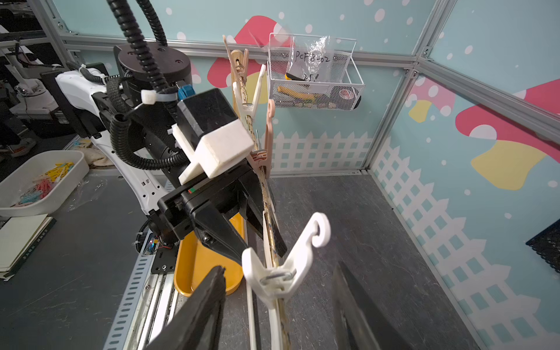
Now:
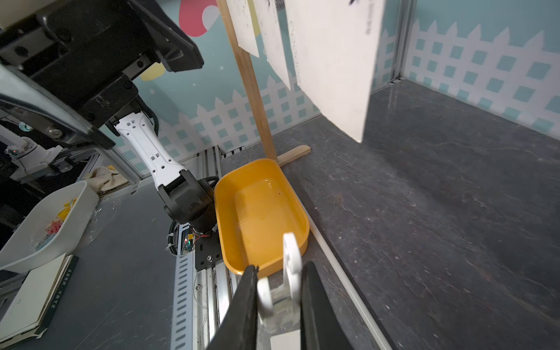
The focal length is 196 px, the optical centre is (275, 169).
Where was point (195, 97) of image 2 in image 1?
hidden
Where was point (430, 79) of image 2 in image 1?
[385, 183]
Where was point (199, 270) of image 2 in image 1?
[152, 273]
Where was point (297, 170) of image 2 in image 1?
hidden
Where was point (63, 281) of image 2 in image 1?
[38, 238]
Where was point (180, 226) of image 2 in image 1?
[150, 227]
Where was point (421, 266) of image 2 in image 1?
[304, 332]
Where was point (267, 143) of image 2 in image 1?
hidden
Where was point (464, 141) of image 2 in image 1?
[379, 249]
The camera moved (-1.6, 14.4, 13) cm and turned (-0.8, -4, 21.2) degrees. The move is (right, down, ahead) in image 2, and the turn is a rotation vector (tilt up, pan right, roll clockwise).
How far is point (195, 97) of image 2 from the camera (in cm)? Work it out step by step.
Same point in image 1: hidden, so can't triangulate
Estimated depth ≈ 59.2 cm
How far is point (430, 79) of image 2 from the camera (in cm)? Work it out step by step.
Same point in image 1: (385, 183)
Lens distortion: small, but non-square pixels can throw off triangulation
Estimated depth ≈ 65.8 cm
